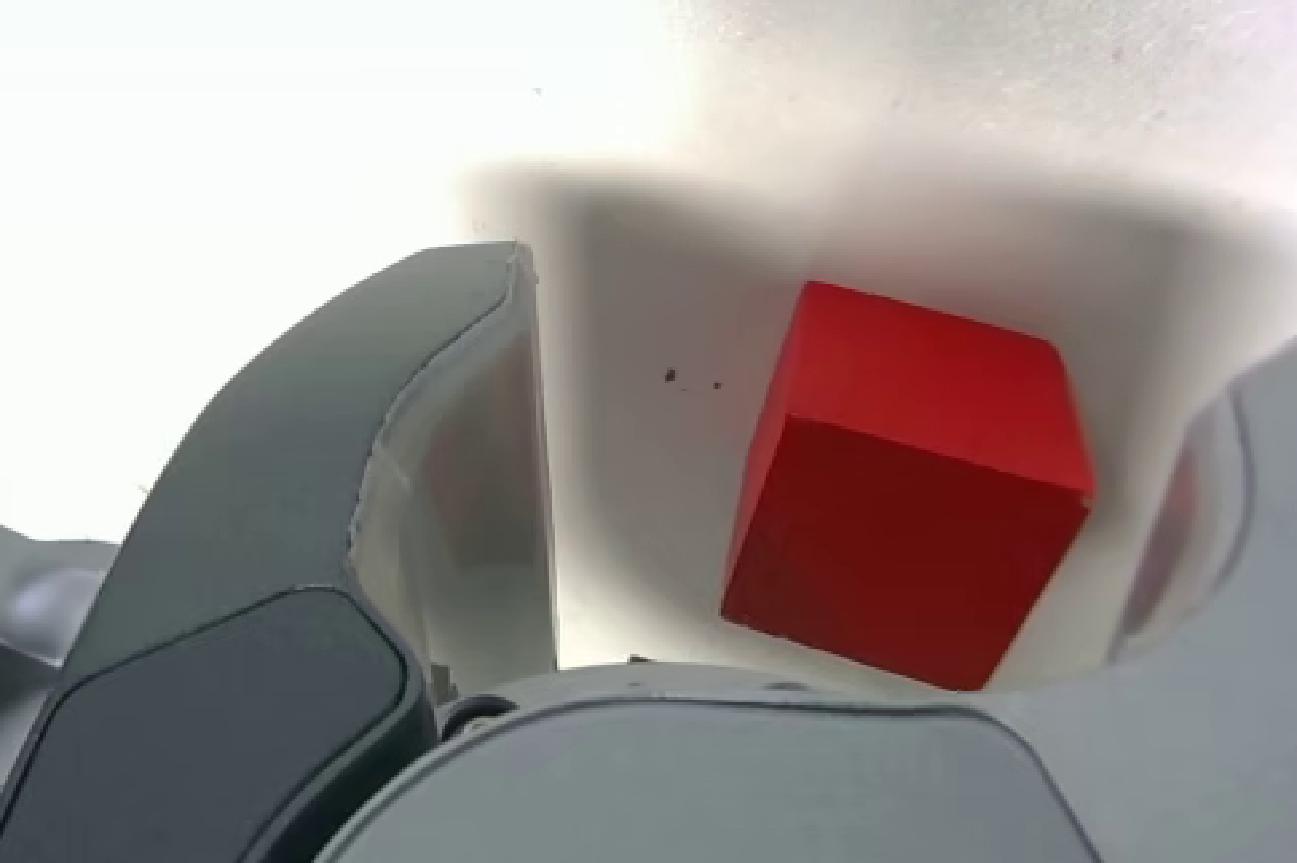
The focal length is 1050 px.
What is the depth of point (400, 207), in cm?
18.6
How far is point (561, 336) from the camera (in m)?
0.190
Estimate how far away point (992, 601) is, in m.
0.143
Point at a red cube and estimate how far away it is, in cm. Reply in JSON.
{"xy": [917, 489], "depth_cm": 13.8}
